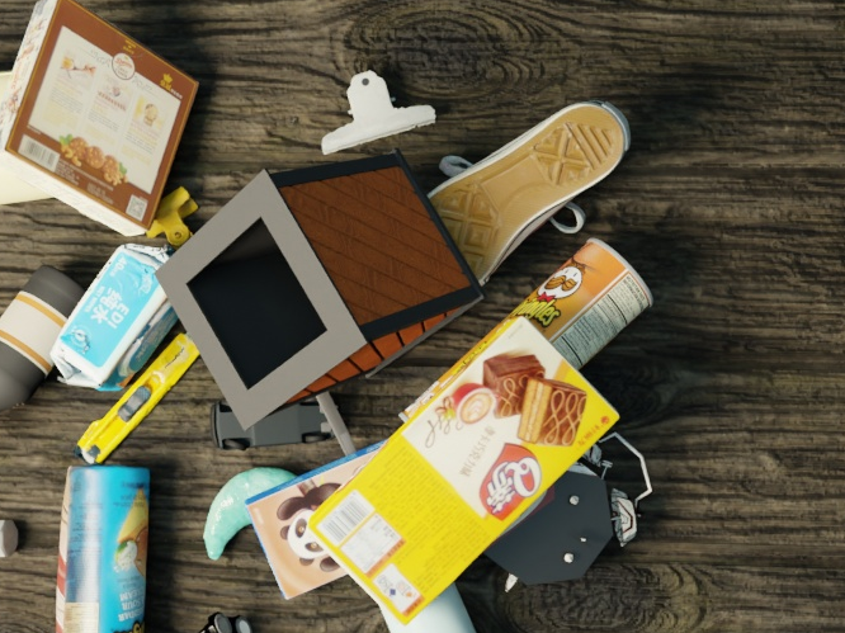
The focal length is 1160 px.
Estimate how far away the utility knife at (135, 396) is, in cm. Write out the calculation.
Opposite edges: (193, 342), (82, 459)
Actual span across the view ≈ 14.1 cm
Apparent span = sqrt((193 - 82)^2 + (459 - 342)^2) = 161 px
Depth = focal length * actual span / apparent span = 1160 * 14.1 / 161 = 101.6 cm
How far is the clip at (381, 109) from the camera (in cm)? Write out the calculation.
Opposite edges: (320, 145), (435, 111)
Actual span across the view ≈ 10.4 cm
Apparent span = sqrt((435 - 320)^2 + (145 - 111)^2) = 120 px
Depth = focal length * actual span / apparent span = 1160 * 10.4 / 120 = 100.5 cm
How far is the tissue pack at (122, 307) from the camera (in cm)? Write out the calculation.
Opposite edges: (171, 249), (71, 385)
Actual span across the view ≈ 14.2 cm
Apparent span = sqrt((171 - 71)^2 + (385 - 249)^2) = 169 px
Depth = focal length * actual span / apparent span = 1160 * 14.2 / 169 = 97.5 cm
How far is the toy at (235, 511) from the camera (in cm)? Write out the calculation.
Opposite edges: (290, 471), (208, 558)
Actual span across the view ≈ 10.2 cm
Apparent span = sqrt((290 - 208)^2 + (558 - 471)^2) = 120 px
Depth = focal length * actual span / apparent span = 1160 * 10.2 / 120 = 98.6 cm
